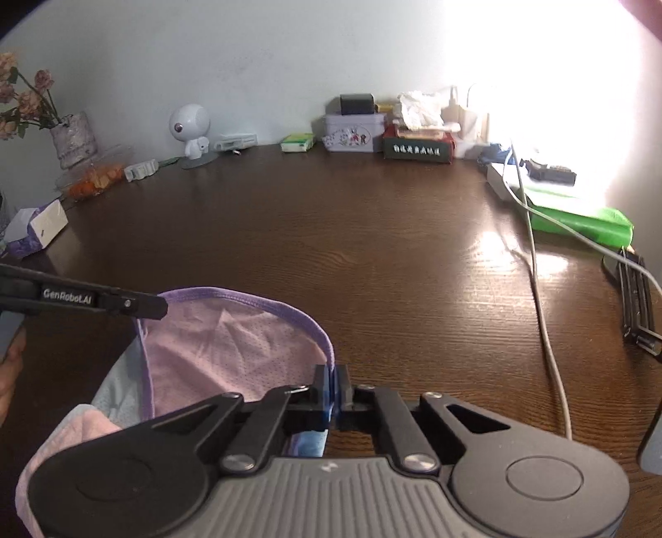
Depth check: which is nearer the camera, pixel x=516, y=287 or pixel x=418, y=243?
Pixel x=516, y=287.
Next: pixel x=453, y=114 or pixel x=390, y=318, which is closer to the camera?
Pixel x=390, y=318.
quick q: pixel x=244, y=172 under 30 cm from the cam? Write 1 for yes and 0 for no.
0
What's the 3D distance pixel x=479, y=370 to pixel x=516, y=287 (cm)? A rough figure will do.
About 9 cm.
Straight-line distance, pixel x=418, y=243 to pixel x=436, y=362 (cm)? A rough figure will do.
About 13 cm.
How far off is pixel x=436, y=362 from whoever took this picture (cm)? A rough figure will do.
About 18 cm.
